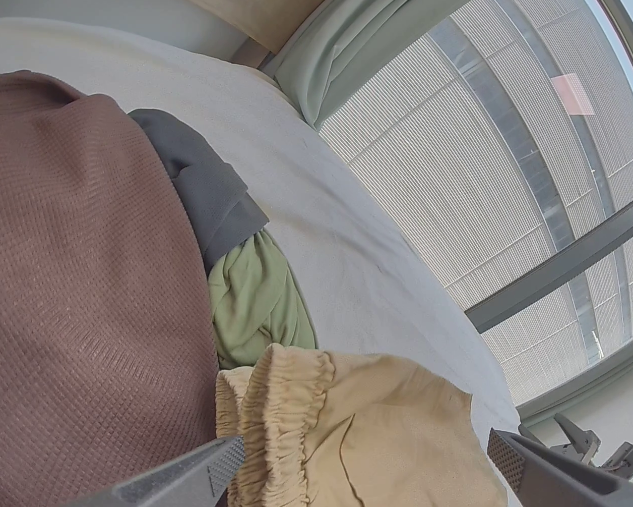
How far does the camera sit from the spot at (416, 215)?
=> approx. 119.9 centimetres
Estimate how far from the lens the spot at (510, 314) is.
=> approx. 112.5 centimetres
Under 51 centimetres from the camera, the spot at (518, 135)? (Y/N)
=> N
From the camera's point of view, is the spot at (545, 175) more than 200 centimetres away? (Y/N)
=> N
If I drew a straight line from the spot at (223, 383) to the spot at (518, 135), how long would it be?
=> approx. 136.5 centimetres
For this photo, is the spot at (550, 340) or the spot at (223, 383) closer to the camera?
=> the spot at (223, 383)
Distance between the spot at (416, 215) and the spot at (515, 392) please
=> approx. 147.5 centimetres
